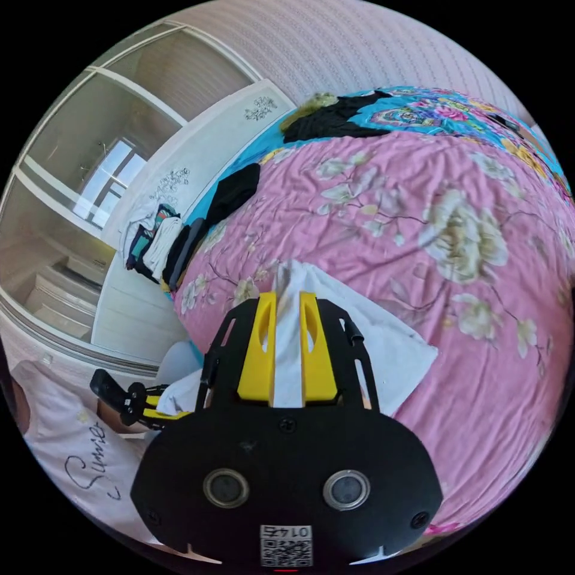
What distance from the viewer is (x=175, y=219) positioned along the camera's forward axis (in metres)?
0.67

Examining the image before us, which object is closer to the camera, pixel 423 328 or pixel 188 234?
pixel 423 328

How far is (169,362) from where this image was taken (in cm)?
45.4

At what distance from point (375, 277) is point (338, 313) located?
0.18 metres

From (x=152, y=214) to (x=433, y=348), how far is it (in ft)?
3.37

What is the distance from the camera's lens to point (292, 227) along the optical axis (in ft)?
1.24

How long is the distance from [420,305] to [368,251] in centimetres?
12.4

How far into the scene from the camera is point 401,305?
203 millimetres

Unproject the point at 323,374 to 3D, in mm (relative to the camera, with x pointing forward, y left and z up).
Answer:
(65, -15, -34)

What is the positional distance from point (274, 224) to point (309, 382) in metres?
0.42

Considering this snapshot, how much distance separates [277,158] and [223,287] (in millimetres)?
625

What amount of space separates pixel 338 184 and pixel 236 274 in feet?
1.14

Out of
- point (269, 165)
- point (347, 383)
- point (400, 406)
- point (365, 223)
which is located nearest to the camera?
point (347, 383)

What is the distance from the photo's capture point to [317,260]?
30.8 centimetres

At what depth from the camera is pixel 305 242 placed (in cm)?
34.3

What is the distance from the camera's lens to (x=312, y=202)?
37.9 cm

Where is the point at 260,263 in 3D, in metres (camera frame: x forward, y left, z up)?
(0.385, 0.064, 0.070)

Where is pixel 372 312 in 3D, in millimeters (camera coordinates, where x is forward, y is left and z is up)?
(212, -115, -27)

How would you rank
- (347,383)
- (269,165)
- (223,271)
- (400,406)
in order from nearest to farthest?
1. (347,383)
2. (400,406)
3. (223,271)
4. (269,165)

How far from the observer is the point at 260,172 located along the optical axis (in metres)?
0.64

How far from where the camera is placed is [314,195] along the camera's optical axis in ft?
1.26

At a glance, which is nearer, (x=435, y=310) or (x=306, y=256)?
(x=435, y=310)

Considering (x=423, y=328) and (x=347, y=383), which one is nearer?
(x=347, y=383)
